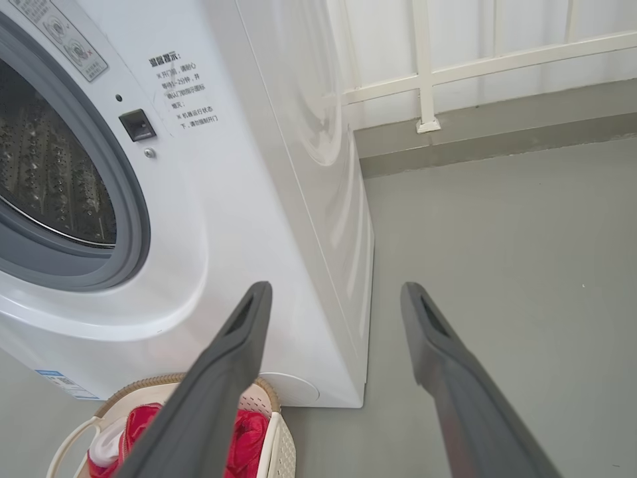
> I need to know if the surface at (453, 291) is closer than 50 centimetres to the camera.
No
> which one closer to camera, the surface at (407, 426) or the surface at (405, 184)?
The surface at (407, 426)
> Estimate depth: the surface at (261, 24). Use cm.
27.7 centimetres
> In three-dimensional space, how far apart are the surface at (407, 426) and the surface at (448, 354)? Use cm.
48.0 centimetres
